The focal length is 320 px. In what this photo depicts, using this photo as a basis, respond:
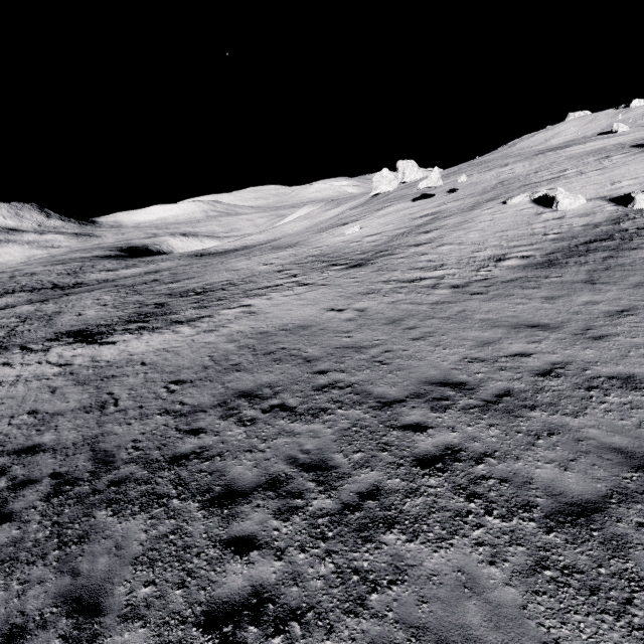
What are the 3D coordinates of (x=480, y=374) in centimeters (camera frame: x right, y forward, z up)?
(421, 855, -140)

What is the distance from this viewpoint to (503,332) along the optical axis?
10.3 meters

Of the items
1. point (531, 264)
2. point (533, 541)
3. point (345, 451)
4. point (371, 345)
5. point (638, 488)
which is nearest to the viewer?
point (533, 541)

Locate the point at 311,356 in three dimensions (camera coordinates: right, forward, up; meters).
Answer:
(-0.39, 11.96, -1.29)

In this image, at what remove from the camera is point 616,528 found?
4410 mm

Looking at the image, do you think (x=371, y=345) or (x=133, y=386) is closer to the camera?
(x=371, y=345)

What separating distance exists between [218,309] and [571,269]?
1956cm

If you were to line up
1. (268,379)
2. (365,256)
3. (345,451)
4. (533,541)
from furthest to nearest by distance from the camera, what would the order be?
(365,256)
(268,379)
(345,451)
(533,541)

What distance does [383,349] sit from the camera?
36.9ft

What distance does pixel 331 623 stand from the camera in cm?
409

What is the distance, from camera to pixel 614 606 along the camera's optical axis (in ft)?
12.0

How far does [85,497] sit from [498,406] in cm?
946

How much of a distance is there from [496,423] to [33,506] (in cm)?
1030

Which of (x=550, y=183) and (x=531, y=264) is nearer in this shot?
(x=531, y=264)

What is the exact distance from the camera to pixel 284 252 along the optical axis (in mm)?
41344

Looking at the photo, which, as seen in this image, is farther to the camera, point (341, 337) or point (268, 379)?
point (341, 337)

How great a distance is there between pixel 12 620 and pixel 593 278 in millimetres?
17991

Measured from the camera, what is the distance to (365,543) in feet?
16.3

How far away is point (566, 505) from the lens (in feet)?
15.9

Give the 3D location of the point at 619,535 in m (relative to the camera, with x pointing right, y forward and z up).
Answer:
(3.99, 4.32, -2.87)

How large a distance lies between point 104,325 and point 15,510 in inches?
763

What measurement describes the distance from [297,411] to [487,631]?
229 inches

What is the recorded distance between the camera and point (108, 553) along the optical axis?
5.66 metres
